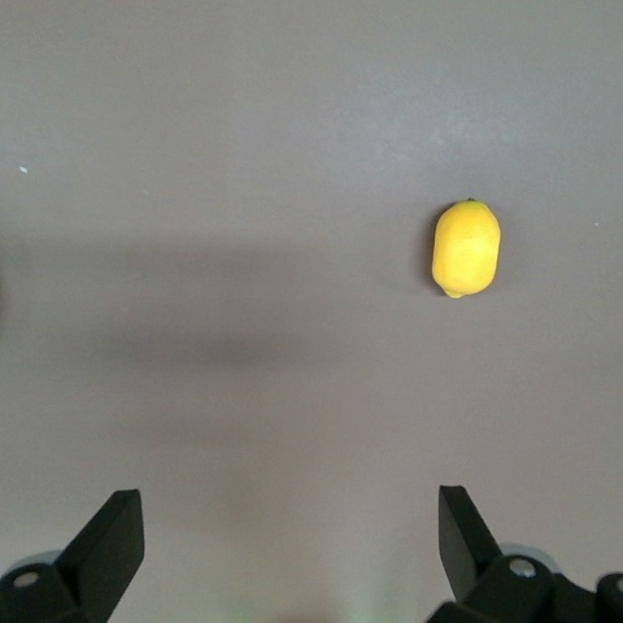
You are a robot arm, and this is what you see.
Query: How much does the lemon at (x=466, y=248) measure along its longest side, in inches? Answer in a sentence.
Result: The span of the lemon at (x=466, y=248) along its longest direction is 3.5in.
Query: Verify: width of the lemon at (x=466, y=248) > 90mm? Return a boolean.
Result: false
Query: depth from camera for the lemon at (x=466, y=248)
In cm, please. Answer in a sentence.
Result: Seen from the camera, the lemon at (x=466, y=248) lies at a depth of 44.2cm.
